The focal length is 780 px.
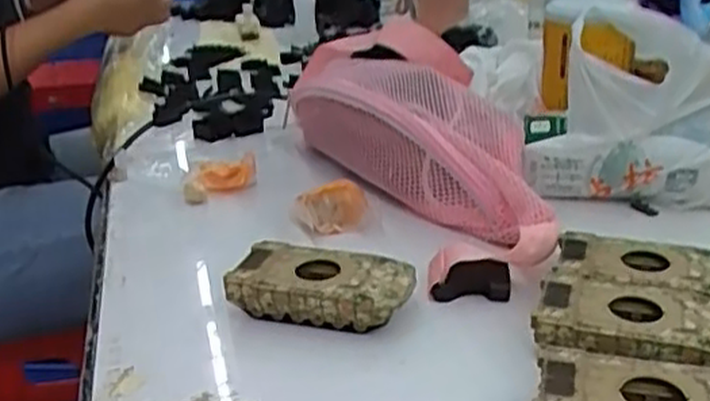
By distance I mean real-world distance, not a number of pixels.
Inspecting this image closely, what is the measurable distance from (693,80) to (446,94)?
0.169 metres

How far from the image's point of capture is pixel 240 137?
2.311ft

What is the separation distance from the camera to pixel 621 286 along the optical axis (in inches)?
15.44

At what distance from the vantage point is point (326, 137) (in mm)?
614

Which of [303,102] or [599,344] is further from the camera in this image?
[303,102]

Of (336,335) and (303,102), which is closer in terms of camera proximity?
(336,335)

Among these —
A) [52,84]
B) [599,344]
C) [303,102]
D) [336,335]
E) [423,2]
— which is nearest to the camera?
[599,344]

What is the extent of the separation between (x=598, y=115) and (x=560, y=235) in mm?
113

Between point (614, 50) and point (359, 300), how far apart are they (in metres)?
0.281

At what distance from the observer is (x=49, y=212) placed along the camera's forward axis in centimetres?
90.0

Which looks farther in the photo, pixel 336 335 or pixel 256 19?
pixel 256 19

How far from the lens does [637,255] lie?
426 millimetres

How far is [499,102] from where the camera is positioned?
691mm

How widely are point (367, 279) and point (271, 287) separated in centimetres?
5.1

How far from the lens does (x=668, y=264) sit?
411 millimetres

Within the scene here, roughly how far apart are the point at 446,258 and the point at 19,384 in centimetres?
115.1

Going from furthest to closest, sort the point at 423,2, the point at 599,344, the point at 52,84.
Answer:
the point at 52,84 → the point at 423,2 → the point at 599,344

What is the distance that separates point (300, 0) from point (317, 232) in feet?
2.010

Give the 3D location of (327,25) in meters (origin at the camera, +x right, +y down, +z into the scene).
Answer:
(-0.037, -0.241, 1.079)

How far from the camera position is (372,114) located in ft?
1.780

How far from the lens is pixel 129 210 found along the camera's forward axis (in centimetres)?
58.4

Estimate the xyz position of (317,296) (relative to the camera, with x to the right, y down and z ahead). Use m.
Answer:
(-0.020, 0.049, 0.401)

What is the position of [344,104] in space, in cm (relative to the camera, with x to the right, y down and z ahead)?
(-0.8, -6.8, 55.7)
